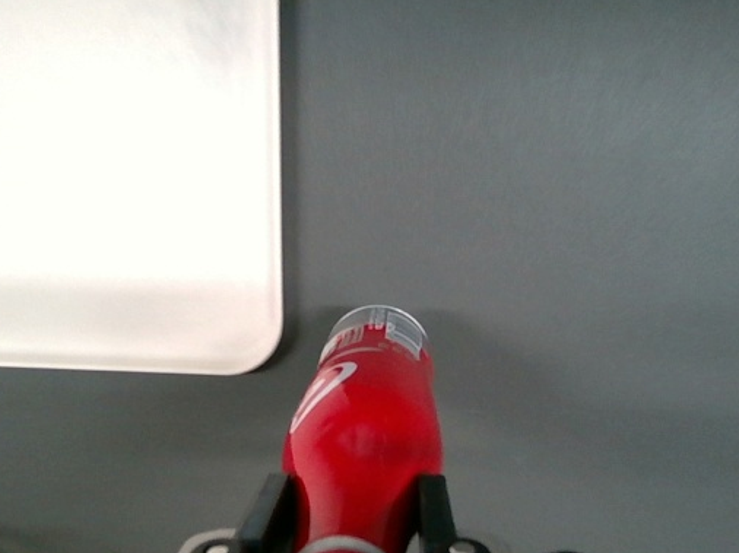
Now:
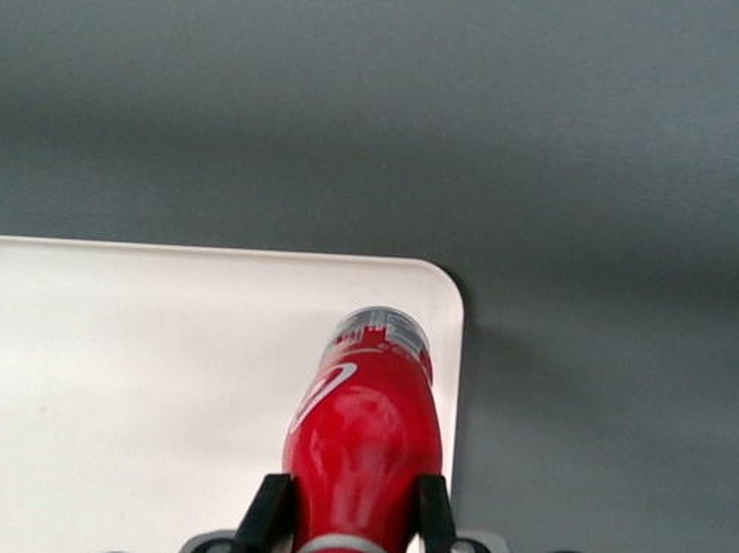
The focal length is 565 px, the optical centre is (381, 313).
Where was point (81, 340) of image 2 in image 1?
out of view
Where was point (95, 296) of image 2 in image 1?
out of view
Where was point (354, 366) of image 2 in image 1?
moved
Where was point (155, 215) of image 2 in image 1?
out of view
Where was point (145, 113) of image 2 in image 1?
out of view
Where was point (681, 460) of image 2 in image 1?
[545, 118]
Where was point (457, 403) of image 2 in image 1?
[285, 65]
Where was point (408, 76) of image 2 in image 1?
out of view
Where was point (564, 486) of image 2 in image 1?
[415, 161]
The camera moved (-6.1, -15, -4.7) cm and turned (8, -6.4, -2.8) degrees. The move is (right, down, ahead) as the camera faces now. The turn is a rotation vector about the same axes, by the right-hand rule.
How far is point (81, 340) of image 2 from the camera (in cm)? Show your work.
Match in image 1: out of view, so can't triangulate
Depth by eye ≈ 40.2 cm
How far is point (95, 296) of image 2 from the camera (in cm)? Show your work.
Match in image 1: out of view, so can't triangulate
Depth by eye ≈ 39.8 cm
